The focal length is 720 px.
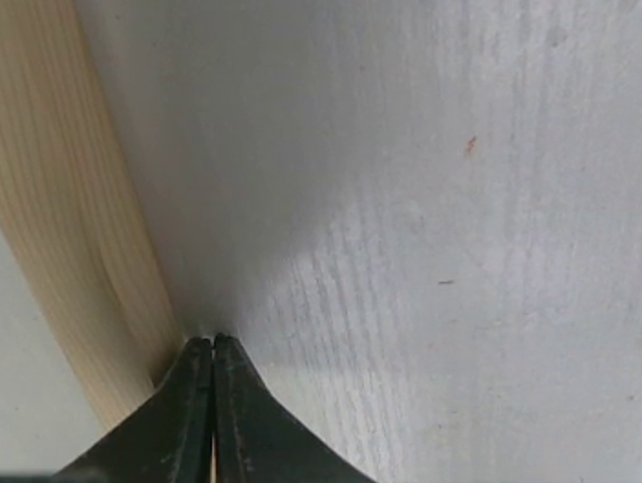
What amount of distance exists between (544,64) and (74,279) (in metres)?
0.09

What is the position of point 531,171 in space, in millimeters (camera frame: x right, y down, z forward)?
(33, -11, 120)

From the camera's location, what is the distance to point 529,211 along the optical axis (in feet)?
0.41

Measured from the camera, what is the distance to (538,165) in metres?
0.12

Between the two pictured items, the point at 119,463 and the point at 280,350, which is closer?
the point at 119,463

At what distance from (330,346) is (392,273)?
0.079ft

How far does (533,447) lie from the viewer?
6.78 inches

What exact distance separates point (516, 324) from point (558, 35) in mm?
60

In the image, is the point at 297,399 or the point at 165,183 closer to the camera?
the point at 165,183

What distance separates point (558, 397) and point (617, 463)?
3.1 centimetres

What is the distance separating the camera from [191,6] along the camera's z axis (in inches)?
3.99

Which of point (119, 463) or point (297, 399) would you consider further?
point (297, 399)

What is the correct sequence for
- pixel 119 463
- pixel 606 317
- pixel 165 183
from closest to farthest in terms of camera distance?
pixel 119 463 → pixel 165 183 → pixel 606 317

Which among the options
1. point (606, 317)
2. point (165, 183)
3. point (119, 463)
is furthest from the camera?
point (606, 317)

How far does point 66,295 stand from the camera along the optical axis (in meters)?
0.13

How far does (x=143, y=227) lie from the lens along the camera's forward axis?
5.02 inches

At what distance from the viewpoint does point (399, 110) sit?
11.3 cm

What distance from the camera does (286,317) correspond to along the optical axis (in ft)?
0.47

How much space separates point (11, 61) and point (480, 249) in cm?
8.4

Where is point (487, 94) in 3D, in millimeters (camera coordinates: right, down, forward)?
(24, -22, 111)

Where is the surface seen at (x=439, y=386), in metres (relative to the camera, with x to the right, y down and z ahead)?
(0.025, 0.032, 0.158)

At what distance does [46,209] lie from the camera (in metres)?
0.12

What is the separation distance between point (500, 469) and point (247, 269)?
8.7 centimetres
